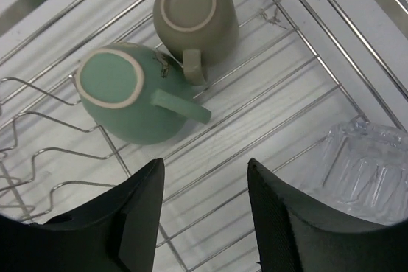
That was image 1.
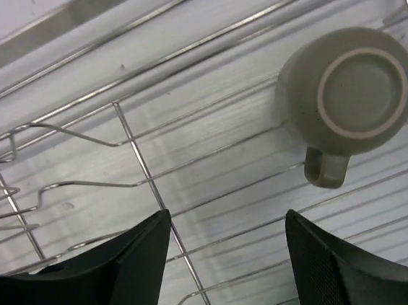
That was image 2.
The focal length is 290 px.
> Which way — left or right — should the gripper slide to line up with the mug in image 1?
left
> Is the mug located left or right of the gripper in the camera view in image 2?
right
